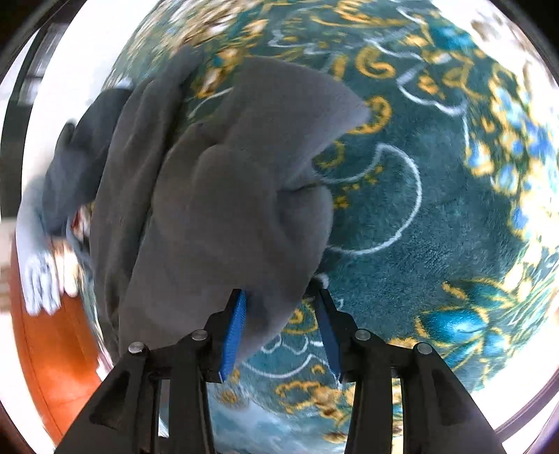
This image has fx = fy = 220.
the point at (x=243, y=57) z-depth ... 5.9 in
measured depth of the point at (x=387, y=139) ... 4.3 in
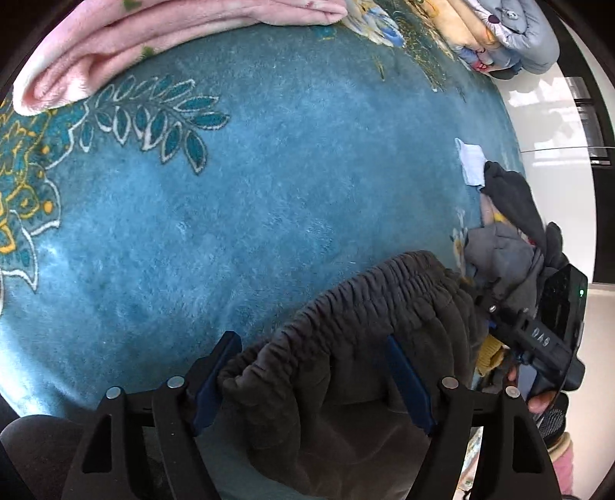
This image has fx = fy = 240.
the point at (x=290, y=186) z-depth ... 5.8 in
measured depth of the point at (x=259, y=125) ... 5.2 in
